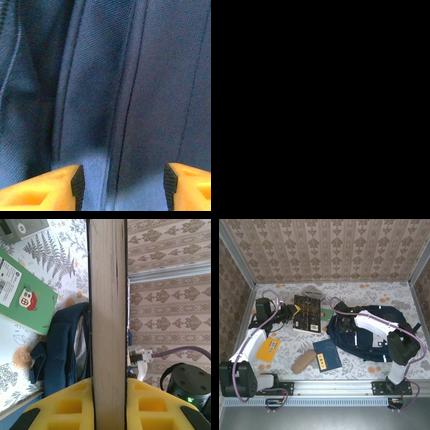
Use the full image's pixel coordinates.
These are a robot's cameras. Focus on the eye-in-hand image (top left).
The navy fabric @ (x=172, y=65) — left of the gripper or not? Reply YES or NO.
Answer: NO
If I'm looking through this camera, how far away is the navy fabric @ (x=172, y=65)?
Answer: 102 millimeters
